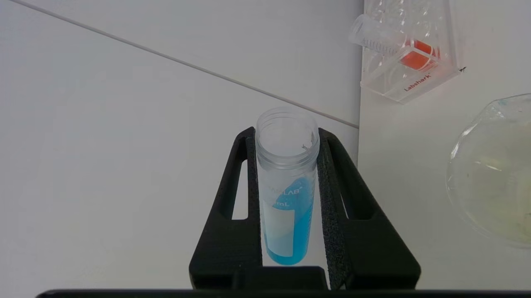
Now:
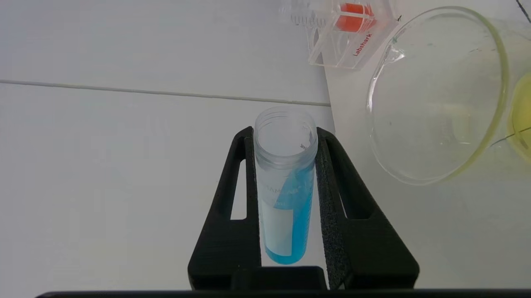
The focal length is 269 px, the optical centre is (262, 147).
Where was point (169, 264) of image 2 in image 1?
[177, 244]
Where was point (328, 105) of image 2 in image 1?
[357, 127]
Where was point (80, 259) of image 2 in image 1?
[91, 219]
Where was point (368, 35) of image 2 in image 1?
[427, 76]
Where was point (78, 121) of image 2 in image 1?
[115, 78]
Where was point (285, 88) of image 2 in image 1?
[320, 99]
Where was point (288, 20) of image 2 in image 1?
[357, 40]
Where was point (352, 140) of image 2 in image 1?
[374, 167]
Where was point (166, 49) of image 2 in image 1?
[216, 29]
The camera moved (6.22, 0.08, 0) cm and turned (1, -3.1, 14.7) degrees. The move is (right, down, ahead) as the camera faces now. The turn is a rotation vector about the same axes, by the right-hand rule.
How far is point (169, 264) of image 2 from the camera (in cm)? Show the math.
In image 1: (177, 244)
Lens distortion: small
Corrected for the turn = (177, 244) rotated by (-1, 3.1, -14.7) degrees = (220, 265)
Shift in x = 220 − 169 = 51 px
Pixels from centre = 220 − 262 = -42 px
Depth = (focal length × move right − pixels from centre × move ahead) / shift = (269 × 6.22 − (-42) × 0) / 51 = (1673.18 − 0) / 51 = 1673.18 / 51 = 32.8 cm
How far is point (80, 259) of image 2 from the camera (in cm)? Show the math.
In image 1: (91, 219)
Lens distortion: small
Corrected for the turn = (91, 219) rotated by (-1, 3.1, -14.7) degrees = (133, 260)
Shift in x = 133 − 80 = 53 px
Pixels from centre = 133 − 262 = -129 px
Depth = (focal length × move right − pixels from centre × move ahead) / shift = (269 × 6.22 − (-129) × 0) / 53 = (1673.18 − 0) / 53 = 1673.18 / 53 = 31.6 cm
